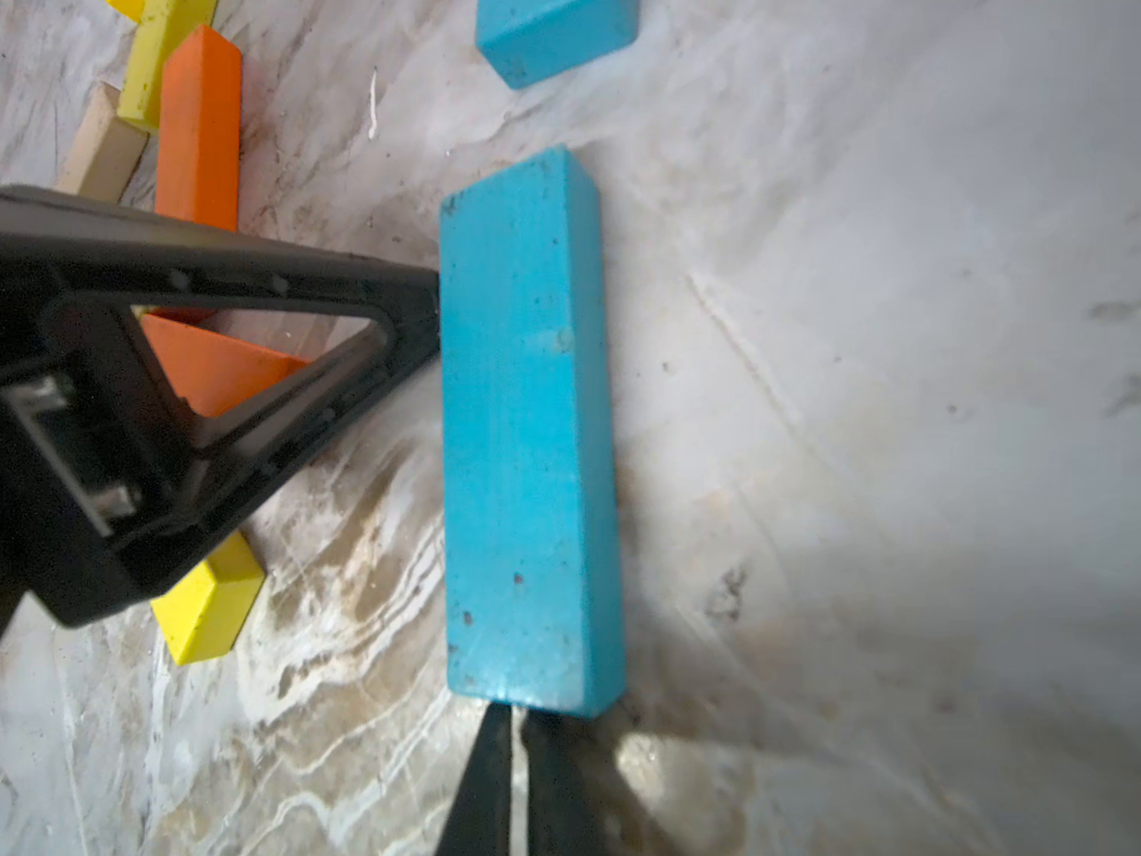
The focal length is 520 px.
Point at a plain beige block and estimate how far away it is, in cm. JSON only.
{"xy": [106, 149], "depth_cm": 22.1}
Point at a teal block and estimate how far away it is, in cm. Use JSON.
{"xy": [535, 619], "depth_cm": 8.3}
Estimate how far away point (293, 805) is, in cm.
13.3
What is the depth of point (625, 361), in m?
0.094
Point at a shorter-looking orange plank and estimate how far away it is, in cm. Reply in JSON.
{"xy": [193, 168], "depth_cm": 16.7}
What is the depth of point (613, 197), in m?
0.099
